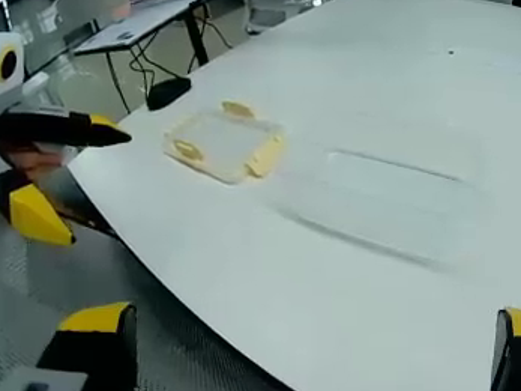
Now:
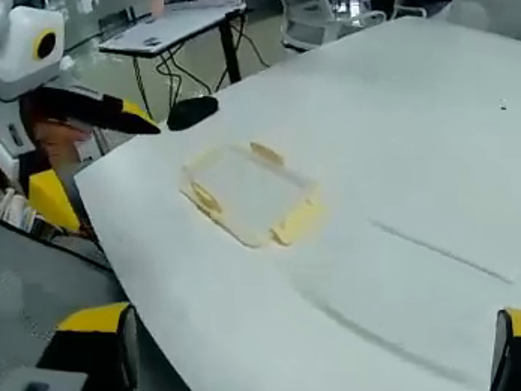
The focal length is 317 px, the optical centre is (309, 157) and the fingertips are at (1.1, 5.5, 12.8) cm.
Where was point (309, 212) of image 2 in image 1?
[277, 147]
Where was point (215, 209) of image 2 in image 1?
[197, 158]
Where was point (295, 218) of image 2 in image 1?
[265, 152]
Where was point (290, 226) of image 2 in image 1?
[262, 159]
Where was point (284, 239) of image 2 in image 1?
[258, 172]
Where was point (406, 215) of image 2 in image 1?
[365, 141]
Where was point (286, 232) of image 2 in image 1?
[259, 165]
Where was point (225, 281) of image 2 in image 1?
[211, 213]
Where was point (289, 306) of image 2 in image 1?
[267, 222]
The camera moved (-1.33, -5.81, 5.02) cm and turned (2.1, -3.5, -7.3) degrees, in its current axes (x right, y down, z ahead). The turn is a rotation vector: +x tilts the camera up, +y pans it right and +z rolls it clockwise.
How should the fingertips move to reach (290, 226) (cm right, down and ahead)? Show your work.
Match in image 1: (262, 159)
Lens distortion: small
Corrected for the turn = (262, 159) rotated by (-2.1, 3.5, 7.3) degrees = (281, 166)
Parallax in y = 166 − 226 = -60 px
Pixels from centre = 166 − 157 = 9 px
Depth = (focal length × move down − pixels from centre × move ahead) ÷ parallax = (317 × (-5.81) − 9 × 5.02) ÷ (-60) = (-1841.77 − 45.18) ÷ (-60) = -1886.95 ÷ (-60) = 31.4 cm
Right of the camera = (x − centre x) × depth ÷ focal length = (290 − 309) × 31.4 ÷ 317 = -1.9 cm
Down from the camera = (y − centre y) × depth ÷ focal length = (226 − 157) × 31.4 ÷ 317 = 6.8 cm
Offset = (right, down, depth) − fingertips = (-1.9, 6.8, 31.4) − (1.1, 5.5, 12.8) = (-3.0, 1.3, 18.6) cm
If I closed now, would that point be between the fingertips? no
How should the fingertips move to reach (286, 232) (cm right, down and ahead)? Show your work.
Match in image 1: (259, 165)
Lens distortion: small
Corrected for the turn = (259, 165) rotated by (-2.1, 3.5, 7.3) degrees = (277, 171)
Parallax in y = 171 − 232 = -61 px
Pixels from centre = 171 − 157 = 14 px
Depth = (focal length × move down − pixels from centre × move ahead) ÷ parallax = (317 × (-5.81) − 14 × 5.02) ÷ (-61) = (-1841.77 − 70.28) ÷ (-61) = -1912.05 ÷ (-61) = 31.3 cm
Right of the camera ≈ -2.4 cm
Down from the camera ≈ 7.6 cm
Offset = (right, down, depth) − fingertips = (-2.4, 7.6, 31.3) − (1.1, 5.5, 12.8) = (-3.5, 2.1, 18.5) cm
If I closed now, would that point be between the fingertips? no
